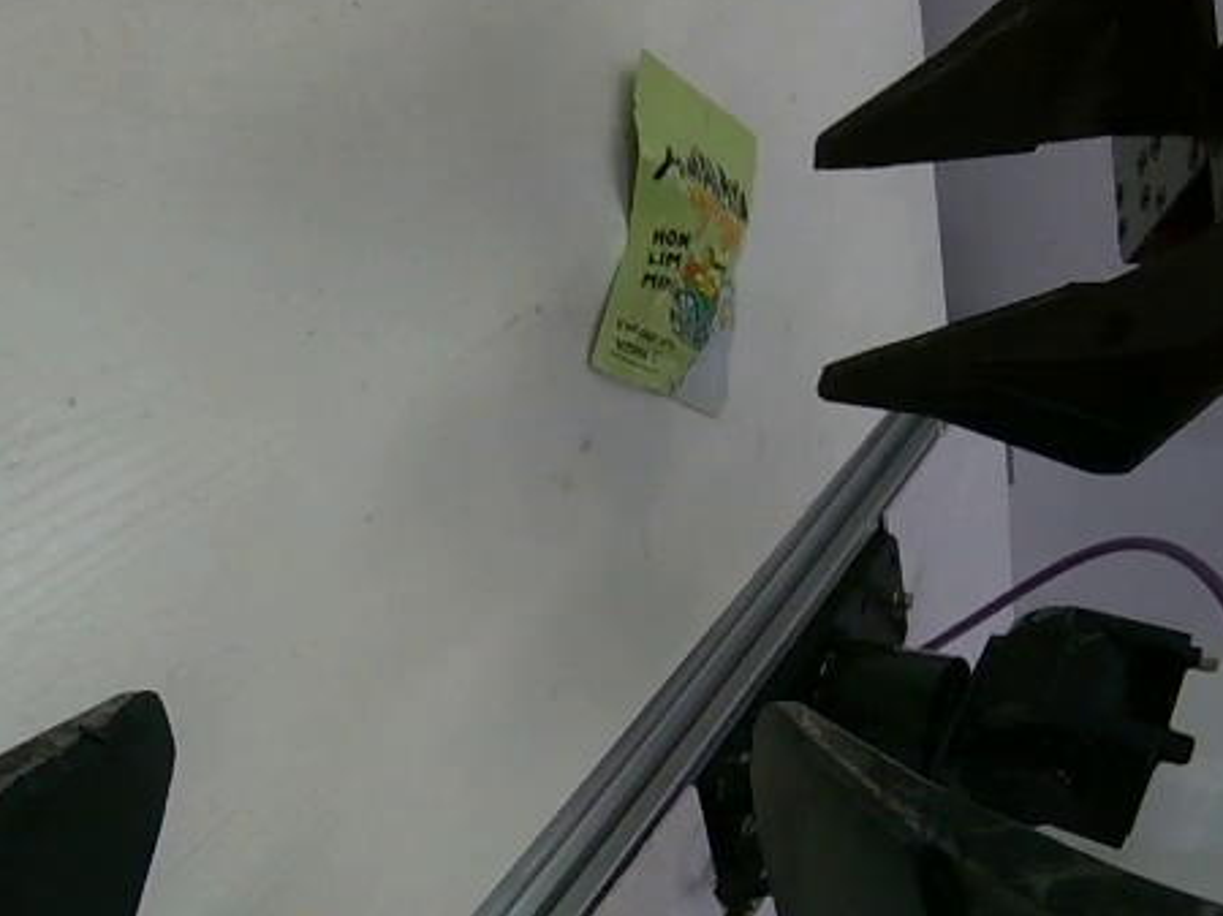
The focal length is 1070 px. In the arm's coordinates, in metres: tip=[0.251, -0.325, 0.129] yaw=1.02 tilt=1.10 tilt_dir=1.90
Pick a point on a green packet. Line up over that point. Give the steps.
Green packet: pixel (672, 286)
Where the gripper would land: (50, 642)
Gap right in the picture ≈ 0.213 m
Gap up in the picture ≈ 0.095 m
Picture right, in the arm's axes = (cos(yaw), sin(yaw)) = (cos(1.02), sin(1.02)) = (0.523, 0.852)
Picture up, in the arm's axes = (-sin(yaw), cos(yaw)) = (-0.852, 0.523)
Move = gap right · picture right + gap up · picture up = 0.213 · (0.523, 0.852) + 0.095 · (-0.852, 0.523) = (0.030, 0.231) m
Goal = tip + move = (0.251, -0.325) + (0.030, 0.231) = (0.281, -0.094) m
Length of the move = √(0.030² + 0.231²) = 0.233 m
Lined up to begin with (within 0.02 m)? 0.233 ≥ 0.02, so no
